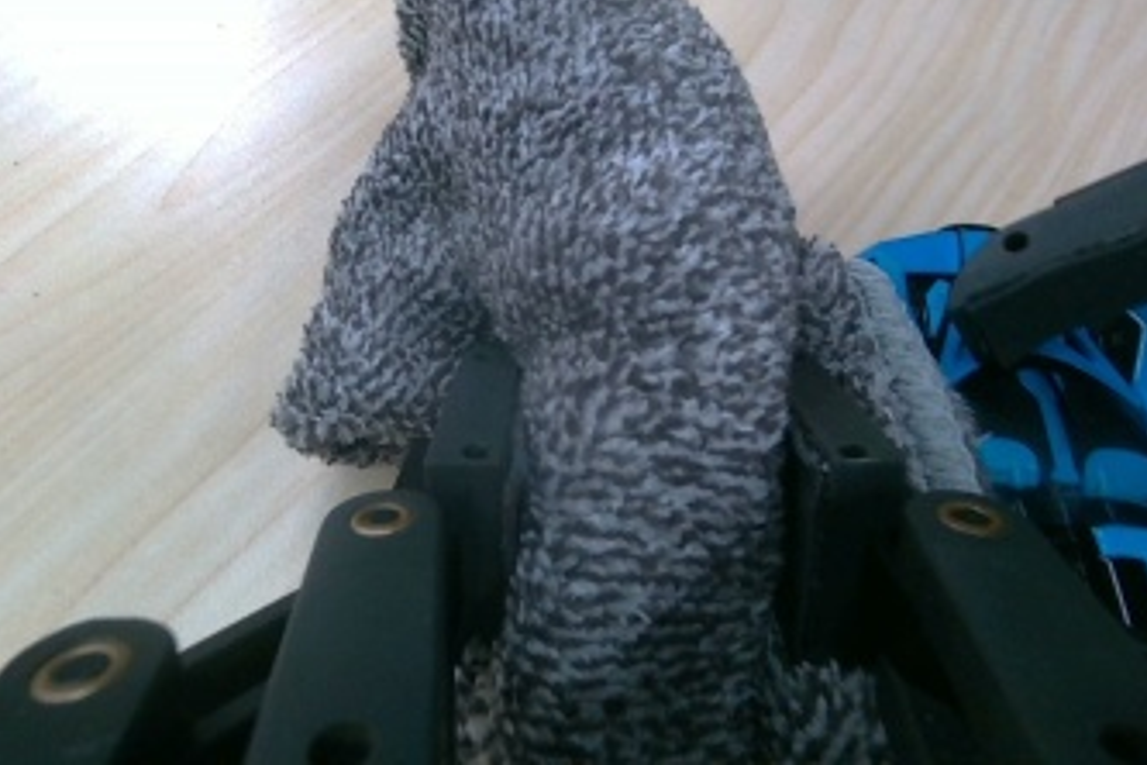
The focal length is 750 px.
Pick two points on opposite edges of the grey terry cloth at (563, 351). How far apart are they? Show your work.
True span ≈ 7.8 cm
Edges: (301, 351), (924, 351)
Span in pixels = 924 - 301 = 623 px
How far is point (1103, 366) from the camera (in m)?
0.12
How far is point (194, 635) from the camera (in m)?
0.11
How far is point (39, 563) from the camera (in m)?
0.12
